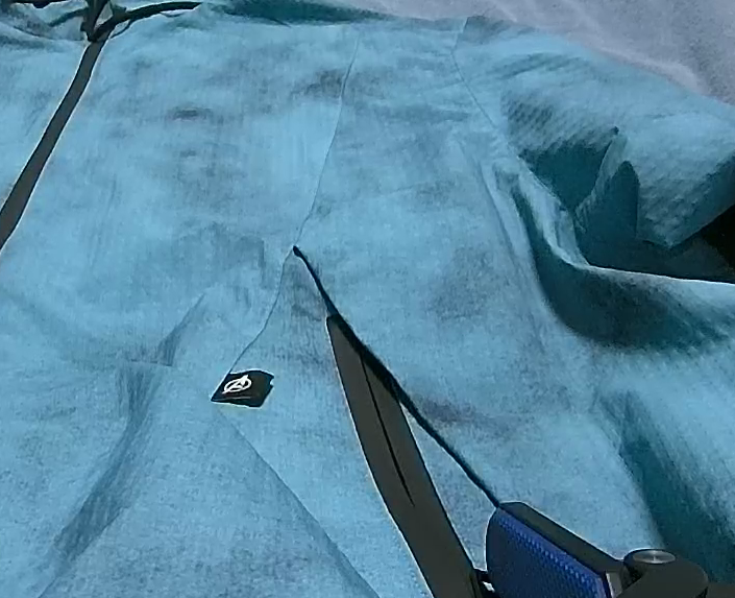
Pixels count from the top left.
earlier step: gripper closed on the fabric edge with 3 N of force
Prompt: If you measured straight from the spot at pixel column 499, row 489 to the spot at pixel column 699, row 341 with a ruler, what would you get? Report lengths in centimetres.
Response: 8.8 cm

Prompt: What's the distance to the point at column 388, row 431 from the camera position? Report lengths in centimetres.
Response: 26.5 cm

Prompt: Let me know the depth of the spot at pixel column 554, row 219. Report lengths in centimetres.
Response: 35.8 cm

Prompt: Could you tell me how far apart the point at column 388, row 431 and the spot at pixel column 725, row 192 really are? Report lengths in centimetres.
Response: 16.5 cm

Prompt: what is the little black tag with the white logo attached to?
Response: the light blue garment

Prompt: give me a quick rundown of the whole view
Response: A light blue garment is spread out with some folds and creases, and a dark strip runs down its left side. A small black tag with a white logo sits near the middle, close to a slanted dark line. Part of the gripper, with a blue textured pad, comes in from the bottom right.

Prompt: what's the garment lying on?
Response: It's lying on a pale greyish fabric-like surface, visible at the top right.

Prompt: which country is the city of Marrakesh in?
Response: Marrakesh is in Morocco.

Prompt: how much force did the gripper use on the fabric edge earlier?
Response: It used 3 N of force.

